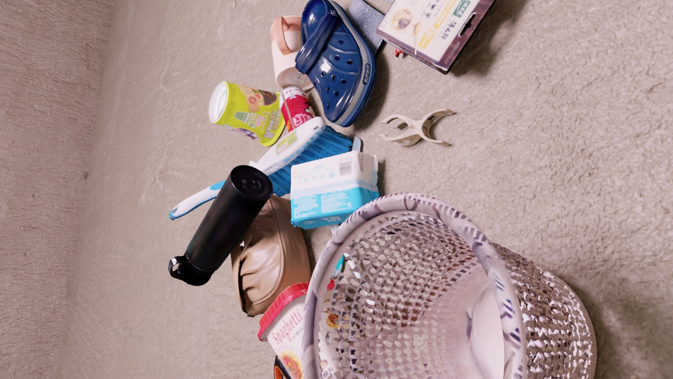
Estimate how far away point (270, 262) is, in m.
0.759
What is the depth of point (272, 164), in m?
0.745
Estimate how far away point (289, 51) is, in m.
0.806
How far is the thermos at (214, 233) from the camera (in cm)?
75.8
